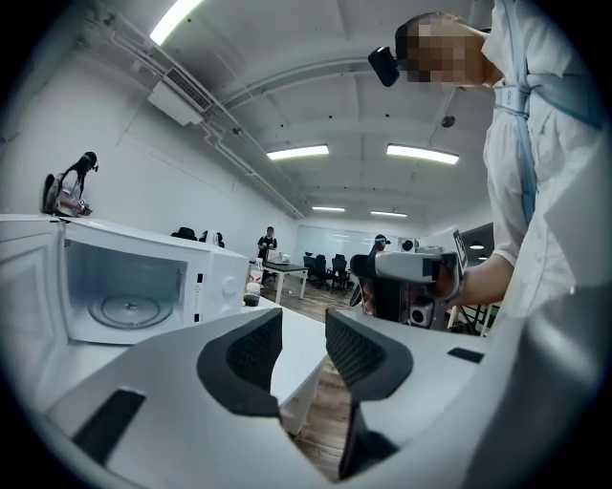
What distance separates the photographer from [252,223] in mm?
3893

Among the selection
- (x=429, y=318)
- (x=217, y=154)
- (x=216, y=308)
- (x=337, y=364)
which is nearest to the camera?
(x=337, y=364)

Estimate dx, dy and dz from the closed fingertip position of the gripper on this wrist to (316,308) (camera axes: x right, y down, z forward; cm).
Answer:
(21.0, 132.7, 276.8)

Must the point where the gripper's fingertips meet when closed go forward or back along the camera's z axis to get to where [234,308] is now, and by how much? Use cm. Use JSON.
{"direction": "forward", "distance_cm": 21.6}

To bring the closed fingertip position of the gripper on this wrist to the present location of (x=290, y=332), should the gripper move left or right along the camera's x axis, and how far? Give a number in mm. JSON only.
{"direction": "left", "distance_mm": 67}

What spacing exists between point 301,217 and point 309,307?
3.805 metres

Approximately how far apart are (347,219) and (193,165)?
4963 millimetres

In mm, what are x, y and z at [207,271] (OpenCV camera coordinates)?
(-228, 67, 290)

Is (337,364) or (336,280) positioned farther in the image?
(336,280)

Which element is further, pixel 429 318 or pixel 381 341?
pixel 429 318

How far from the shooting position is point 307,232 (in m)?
5.760

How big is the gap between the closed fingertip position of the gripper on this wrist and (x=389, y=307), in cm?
11.9

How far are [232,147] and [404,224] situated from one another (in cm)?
572.9

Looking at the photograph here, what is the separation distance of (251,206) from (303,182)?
207.3cm

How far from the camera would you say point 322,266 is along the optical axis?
4.633 metres

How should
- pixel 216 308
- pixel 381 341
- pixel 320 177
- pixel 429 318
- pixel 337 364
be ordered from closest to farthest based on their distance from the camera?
pixel 381 341
pixel 337 364
pixel 429 318
pixel 216 308
pixel 320 177

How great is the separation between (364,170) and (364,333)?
4.155 meters

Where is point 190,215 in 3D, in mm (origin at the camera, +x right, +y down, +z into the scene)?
(-2155, -509, 2246)

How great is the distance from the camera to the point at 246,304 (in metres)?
0.610

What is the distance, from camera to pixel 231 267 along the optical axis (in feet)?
1.044

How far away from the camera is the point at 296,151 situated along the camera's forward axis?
2221mm

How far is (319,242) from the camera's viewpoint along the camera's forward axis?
18.080ft

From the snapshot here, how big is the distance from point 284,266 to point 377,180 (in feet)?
11.502

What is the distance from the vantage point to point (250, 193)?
3.594m

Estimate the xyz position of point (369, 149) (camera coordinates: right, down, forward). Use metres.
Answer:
(1.338, -1.986, 2.617)

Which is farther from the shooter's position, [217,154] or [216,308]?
[217,154]

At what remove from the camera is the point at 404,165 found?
2772 mm
